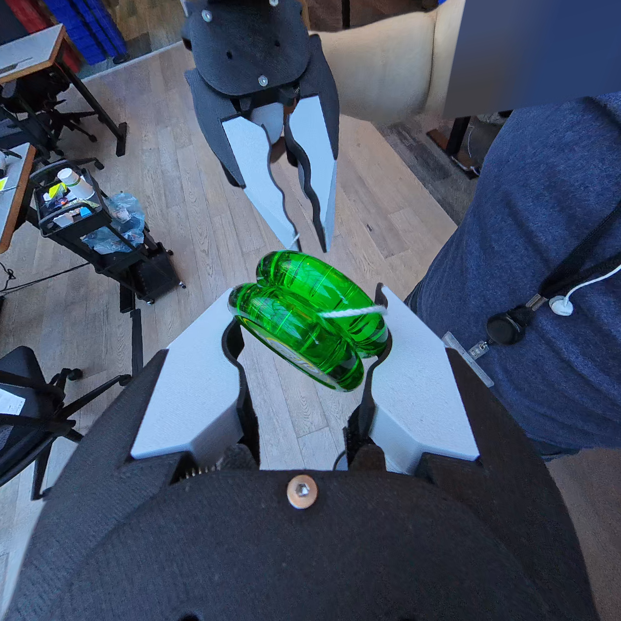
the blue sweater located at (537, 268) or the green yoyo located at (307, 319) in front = The green yoyo.
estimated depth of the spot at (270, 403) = 4 feet.
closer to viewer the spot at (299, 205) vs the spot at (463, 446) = The spot at (463, 446).
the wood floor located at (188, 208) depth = 7 feet.
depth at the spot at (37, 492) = 4 feet.
